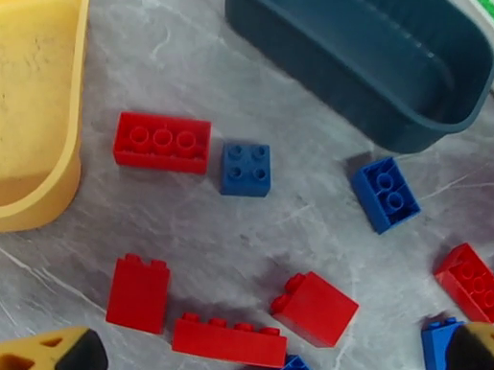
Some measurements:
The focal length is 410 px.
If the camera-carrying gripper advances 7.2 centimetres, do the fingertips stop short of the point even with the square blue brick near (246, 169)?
Yep

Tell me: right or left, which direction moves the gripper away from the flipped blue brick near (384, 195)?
left

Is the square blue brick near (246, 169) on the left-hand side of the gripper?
Yep

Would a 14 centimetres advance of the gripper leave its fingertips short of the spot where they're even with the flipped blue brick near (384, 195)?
Yep

